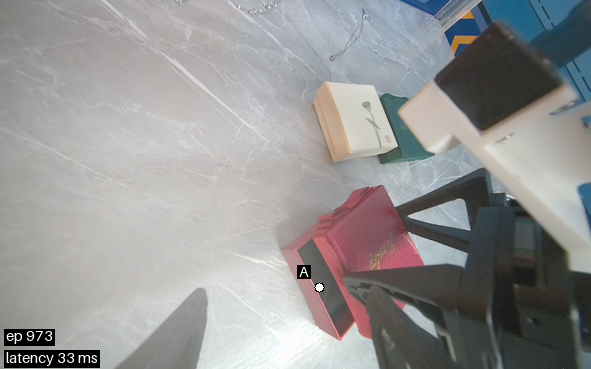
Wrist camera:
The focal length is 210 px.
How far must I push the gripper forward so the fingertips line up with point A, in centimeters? approx. 6.6 cm
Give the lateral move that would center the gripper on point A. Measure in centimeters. 2.8 cm right
